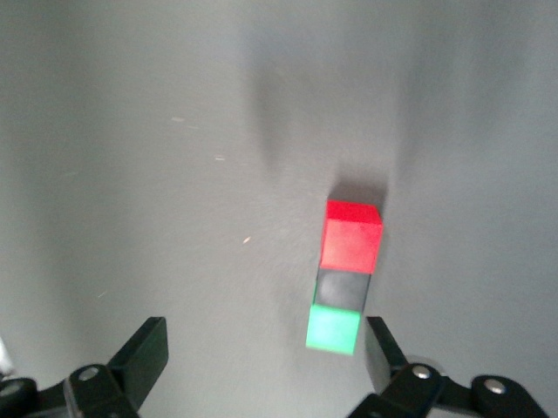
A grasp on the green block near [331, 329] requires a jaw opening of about 1.4 inches.
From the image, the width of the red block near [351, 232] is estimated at 1.4 inches.
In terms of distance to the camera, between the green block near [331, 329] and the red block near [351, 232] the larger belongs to the green block.
